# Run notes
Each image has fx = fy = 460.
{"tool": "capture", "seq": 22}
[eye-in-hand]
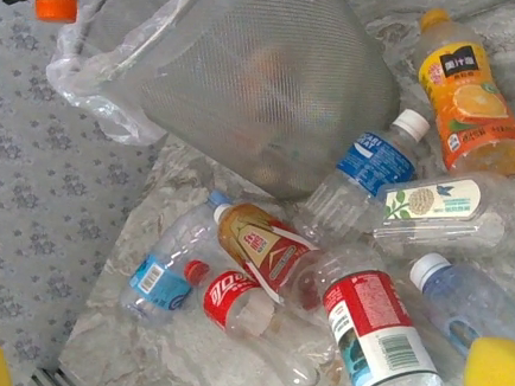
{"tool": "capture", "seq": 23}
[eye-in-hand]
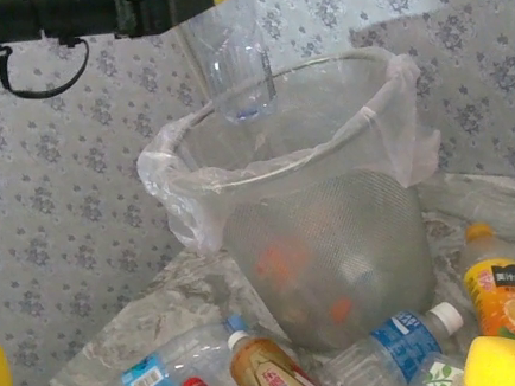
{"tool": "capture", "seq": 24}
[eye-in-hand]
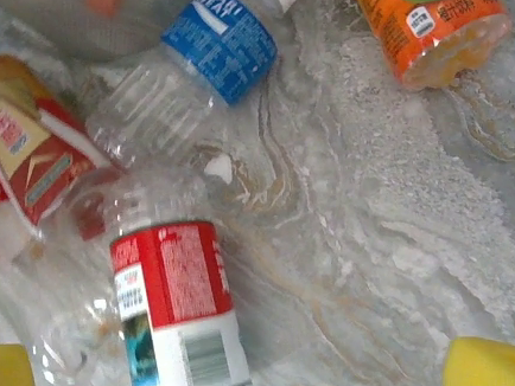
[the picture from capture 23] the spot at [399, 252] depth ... 19.2 inches
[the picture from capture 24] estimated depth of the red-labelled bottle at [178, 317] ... 9.0 inches
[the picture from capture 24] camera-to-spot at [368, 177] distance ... 11.2 inches
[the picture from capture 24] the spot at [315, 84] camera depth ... 12.1 inches
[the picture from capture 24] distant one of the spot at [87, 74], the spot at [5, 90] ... the spot at [87, 74]
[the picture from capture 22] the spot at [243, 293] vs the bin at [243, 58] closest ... the bin at [243, 58]
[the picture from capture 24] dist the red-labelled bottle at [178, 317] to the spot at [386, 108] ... 7.0 inches
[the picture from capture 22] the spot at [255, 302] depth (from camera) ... 18.8 inches
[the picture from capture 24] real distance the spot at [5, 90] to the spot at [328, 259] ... 9.2 inches
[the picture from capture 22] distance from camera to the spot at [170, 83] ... 14.9 inches
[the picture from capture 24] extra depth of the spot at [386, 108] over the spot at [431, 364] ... 1.6 inches
